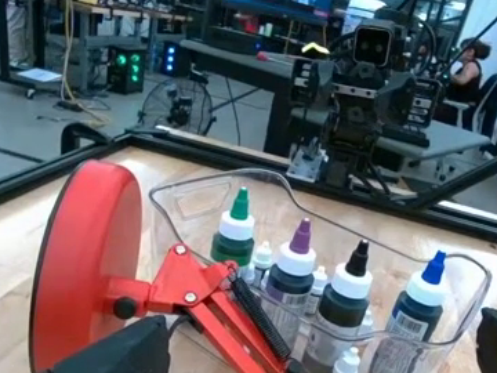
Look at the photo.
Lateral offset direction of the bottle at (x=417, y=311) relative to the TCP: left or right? right
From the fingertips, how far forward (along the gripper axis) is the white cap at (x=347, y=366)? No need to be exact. 18 cm
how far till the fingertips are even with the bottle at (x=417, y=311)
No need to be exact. 20 cm
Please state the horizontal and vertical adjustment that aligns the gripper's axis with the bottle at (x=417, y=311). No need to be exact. right: 9 cm, down: 11 cm
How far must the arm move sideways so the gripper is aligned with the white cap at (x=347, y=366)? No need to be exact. right: 4 cm
